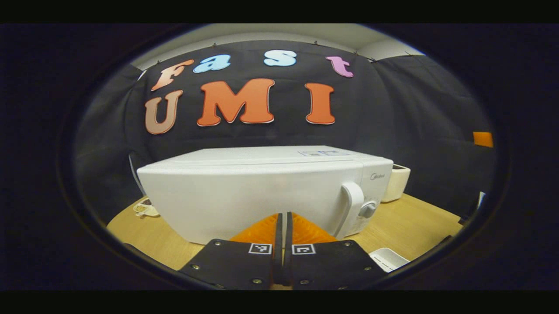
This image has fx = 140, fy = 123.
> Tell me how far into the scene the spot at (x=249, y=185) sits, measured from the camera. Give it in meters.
0.152
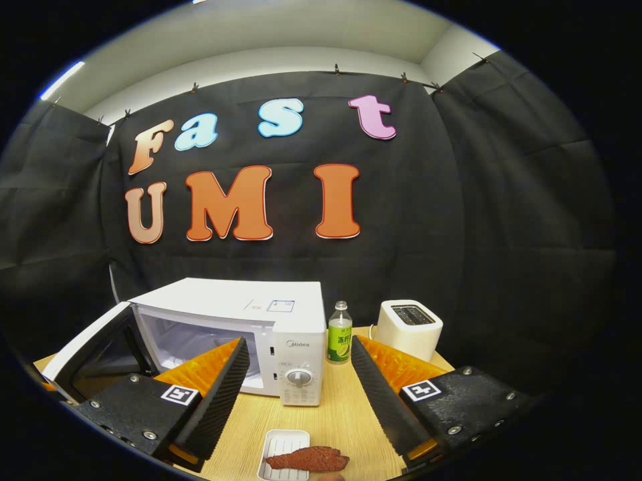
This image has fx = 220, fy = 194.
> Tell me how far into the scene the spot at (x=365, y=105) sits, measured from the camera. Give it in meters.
0.729
